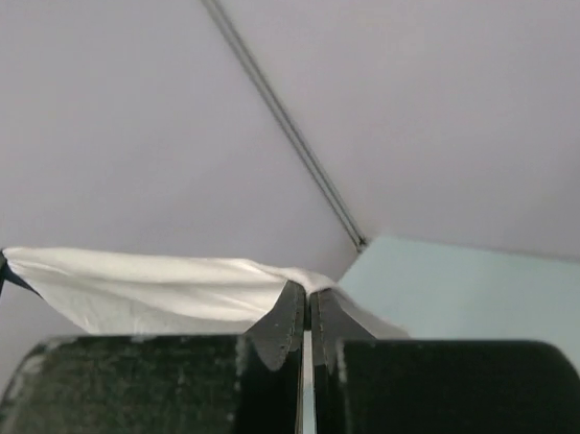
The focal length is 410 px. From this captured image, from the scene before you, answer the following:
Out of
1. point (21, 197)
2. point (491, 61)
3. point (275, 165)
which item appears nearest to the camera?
point (491, 61)

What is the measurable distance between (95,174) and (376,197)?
2.168 feet

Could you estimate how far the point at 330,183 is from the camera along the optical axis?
114.3 centimetres

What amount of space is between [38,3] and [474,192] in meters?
0.886

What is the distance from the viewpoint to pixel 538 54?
53.7 cm

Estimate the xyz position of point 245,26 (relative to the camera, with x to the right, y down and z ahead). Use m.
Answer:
(-0.098, -0.420, 0.899)

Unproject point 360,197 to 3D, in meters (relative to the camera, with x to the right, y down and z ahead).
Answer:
(0.194, -0.054, 1.124)

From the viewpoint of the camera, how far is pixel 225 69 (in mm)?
948

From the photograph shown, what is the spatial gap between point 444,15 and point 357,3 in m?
0.151

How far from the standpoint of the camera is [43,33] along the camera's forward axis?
74.3 centimetres

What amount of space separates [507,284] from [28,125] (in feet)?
2.971

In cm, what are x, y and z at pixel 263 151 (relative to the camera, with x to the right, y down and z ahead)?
(-6.5, -16.4, 103.2)

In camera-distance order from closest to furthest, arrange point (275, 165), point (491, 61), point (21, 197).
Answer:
point (491, 61) < point (21, 197) < point (275, 165)

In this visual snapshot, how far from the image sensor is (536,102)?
1.929 ft

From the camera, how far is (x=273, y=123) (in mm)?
1040

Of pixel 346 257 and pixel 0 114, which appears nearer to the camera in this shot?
pixel 0 114

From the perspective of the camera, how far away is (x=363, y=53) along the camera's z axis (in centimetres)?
74.0

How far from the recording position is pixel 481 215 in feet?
2.790

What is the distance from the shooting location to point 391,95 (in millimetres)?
772

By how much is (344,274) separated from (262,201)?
0.902ft

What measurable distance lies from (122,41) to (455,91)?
0.640 metres

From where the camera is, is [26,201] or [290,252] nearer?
[26,201]

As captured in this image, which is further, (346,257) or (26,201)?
(346,257)
